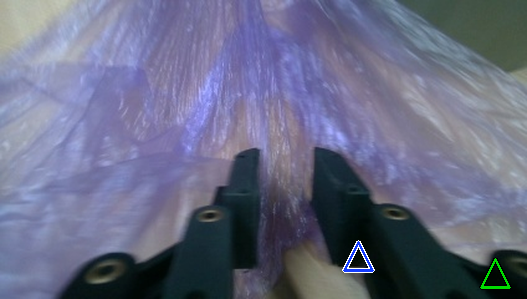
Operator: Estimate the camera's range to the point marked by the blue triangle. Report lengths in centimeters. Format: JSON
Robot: {"result_cm": 7.7}
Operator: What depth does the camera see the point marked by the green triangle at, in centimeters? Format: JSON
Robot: {"result_cm": 5.7}
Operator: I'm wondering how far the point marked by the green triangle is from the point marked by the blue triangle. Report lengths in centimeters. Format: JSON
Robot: {"result_cm": 3.0}
